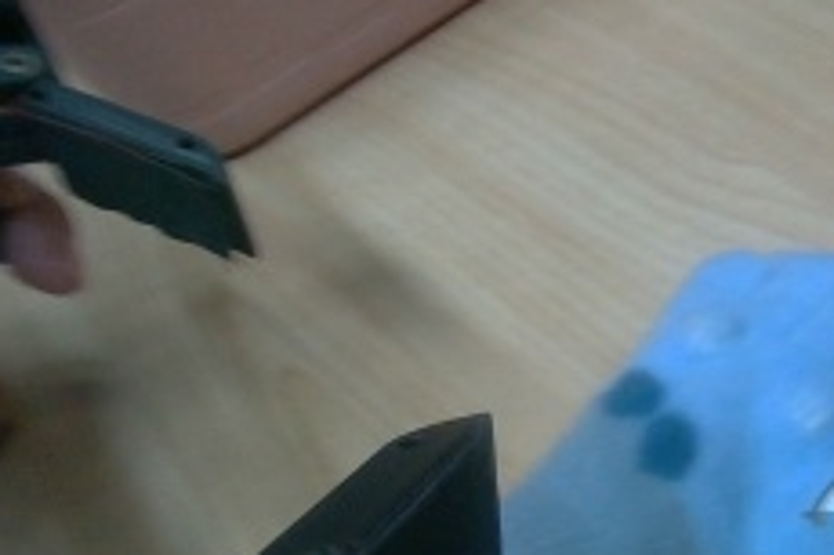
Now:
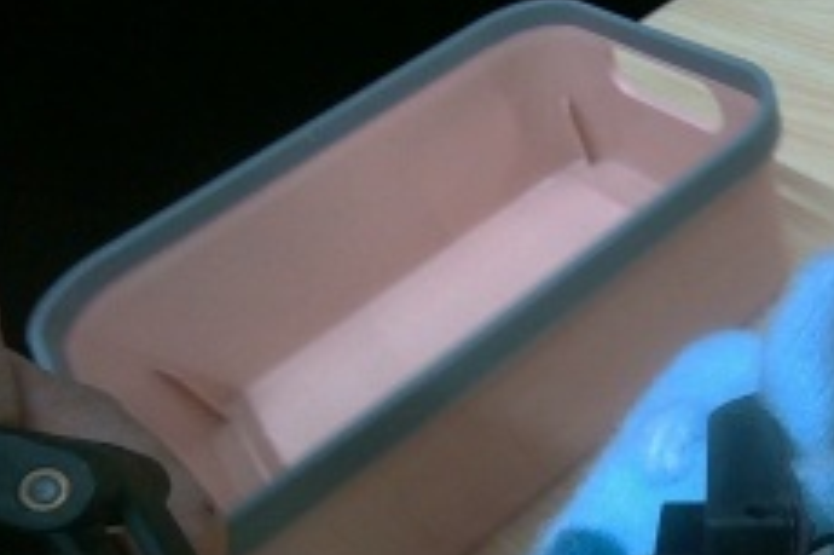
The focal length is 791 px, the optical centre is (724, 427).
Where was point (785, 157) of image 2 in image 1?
out of view
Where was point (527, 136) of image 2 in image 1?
out of view
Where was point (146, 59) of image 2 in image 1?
out of view
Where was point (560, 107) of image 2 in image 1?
out of view
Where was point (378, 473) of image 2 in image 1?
out of view
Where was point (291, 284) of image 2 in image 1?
out of view
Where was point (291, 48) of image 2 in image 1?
out of view
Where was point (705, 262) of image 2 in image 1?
out of view
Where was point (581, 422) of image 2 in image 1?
out of view
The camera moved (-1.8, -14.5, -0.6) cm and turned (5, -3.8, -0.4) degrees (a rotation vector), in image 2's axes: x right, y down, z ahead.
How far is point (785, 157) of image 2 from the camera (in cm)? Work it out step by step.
Same point in image 1: out of view, so can't triangulate
Depth by eye ≈ 40.8 cm
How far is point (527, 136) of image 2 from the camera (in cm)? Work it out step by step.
Same point in image 1: out of view, so can't triangulate
Depth by eye ≈ 41.9 cm
